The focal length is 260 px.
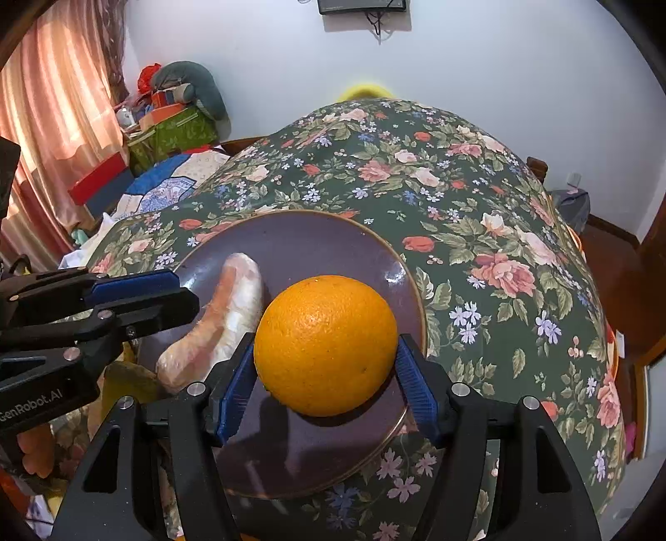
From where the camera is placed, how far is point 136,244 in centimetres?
23.4

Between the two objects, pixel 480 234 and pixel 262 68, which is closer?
pixel 480 234

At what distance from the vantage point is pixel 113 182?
73.6 cm

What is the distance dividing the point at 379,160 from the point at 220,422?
1.207 ft

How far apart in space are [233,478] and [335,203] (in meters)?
0.271

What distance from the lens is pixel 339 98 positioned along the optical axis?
1098mm

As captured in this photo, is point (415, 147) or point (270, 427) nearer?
point (270, 427)

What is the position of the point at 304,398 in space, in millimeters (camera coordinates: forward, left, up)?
(89, 8, -46)

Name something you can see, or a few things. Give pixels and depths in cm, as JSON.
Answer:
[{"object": "orange", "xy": [326, 345], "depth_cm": 8.7}, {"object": "purple plate", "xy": [399, 265], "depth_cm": 14.8}]

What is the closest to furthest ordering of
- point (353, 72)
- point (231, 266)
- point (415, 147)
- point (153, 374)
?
point (153, 374)
point (231, 266)
point (415, 147)
point (353, 72)

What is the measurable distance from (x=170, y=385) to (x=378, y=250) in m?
0.153

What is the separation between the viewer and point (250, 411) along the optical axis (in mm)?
127

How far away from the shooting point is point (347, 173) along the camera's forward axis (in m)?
0.324

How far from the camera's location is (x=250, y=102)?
1.226m

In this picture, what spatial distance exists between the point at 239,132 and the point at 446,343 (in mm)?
1714

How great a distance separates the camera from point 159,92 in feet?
3.298

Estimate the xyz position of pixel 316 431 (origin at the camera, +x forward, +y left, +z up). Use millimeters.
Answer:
(115, 5, -79)

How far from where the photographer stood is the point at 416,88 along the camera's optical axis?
0.933 m
